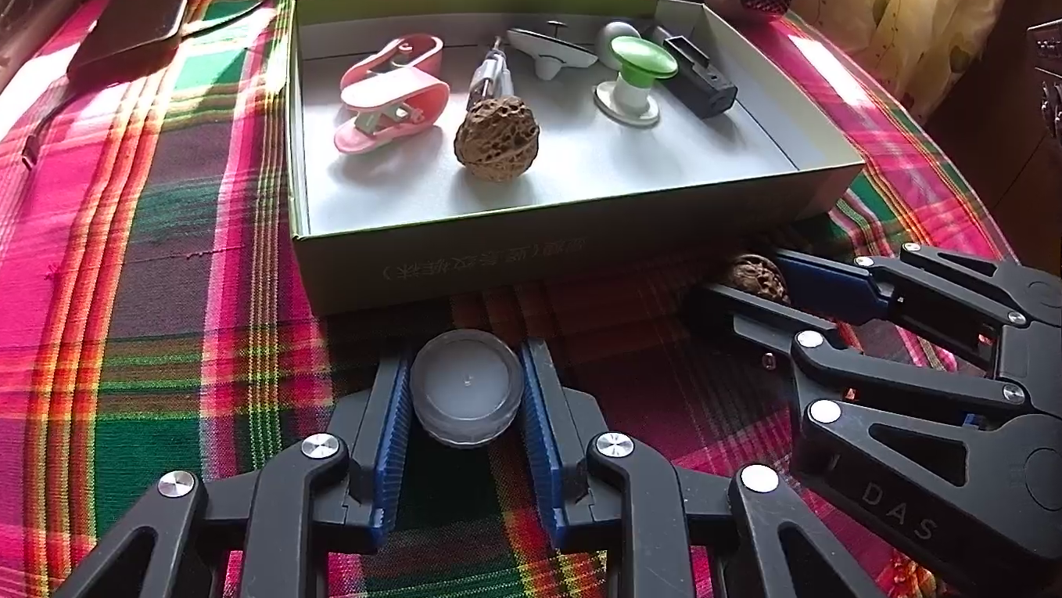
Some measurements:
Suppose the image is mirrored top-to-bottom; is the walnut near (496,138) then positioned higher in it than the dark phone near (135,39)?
yes
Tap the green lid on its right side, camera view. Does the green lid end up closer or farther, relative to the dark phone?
closer
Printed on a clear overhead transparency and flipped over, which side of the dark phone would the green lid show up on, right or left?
left
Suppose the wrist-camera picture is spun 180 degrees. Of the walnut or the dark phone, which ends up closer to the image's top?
the walnut
